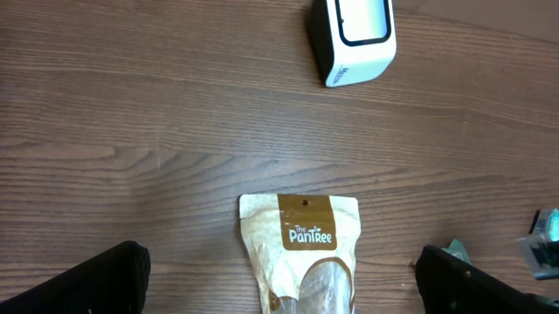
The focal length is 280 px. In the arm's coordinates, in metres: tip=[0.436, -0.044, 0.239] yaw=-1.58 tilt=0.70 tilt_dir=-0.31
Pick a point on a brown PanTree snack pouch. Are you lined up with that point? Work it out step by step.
Brown PanTree snack pouch: at (300, 228)
Where the gripper would land if it went straight down: (228, 228)
Offset right in the picture ≈ 0.077 m
Offset up in the picture ≈ 0.003 m
Picture right, in the arm's axes = (cos(yaw), sin(yaw)) = (cos(-1.58), sin(-1.58)) = (-0.009, -1.000)
Picture up, in the arm's axes = (-sin(yaw), cos(yaw)) = (1.000, -0.009)
Move = offset right · picture right + offset up · picture up = 0.077 · (-0.009, -1.000) + 0.003 · (1.000, -0.009) = (0.002, -0.077) m
New position = tip + move = (0.436, -0.044) + (0.002, -0.077) = (0.438, -0.121) m
Length of the move = √(0.002² + (-0.077)²) = 0.077 m
Lined up (within 0.02 m)? 0.077 ≥ 0.02, so no
